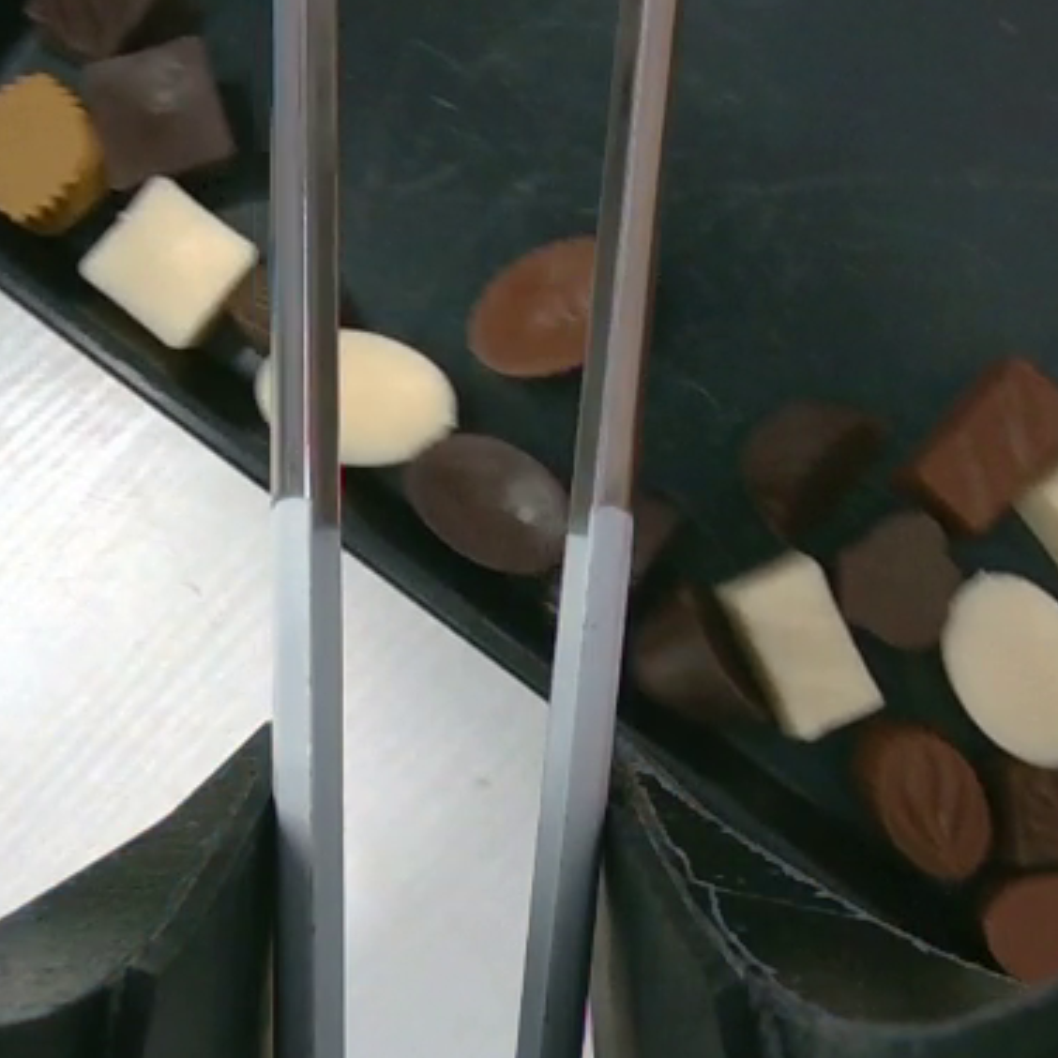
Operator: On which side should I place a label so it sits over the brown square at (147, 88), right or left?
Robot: Left.
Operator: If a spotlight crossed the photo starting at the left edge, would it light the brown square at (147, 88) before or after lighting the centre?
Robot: Before.
